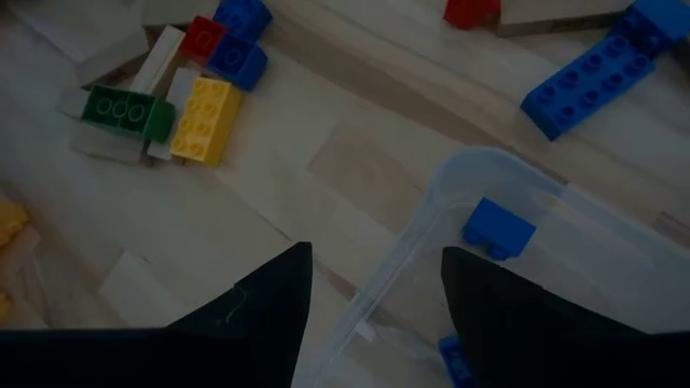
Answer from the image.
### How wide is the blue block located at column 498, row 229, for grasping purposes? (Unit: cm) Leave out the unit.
3.2

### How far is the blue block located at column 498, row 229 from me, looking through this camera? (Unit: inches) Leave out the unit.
7.5

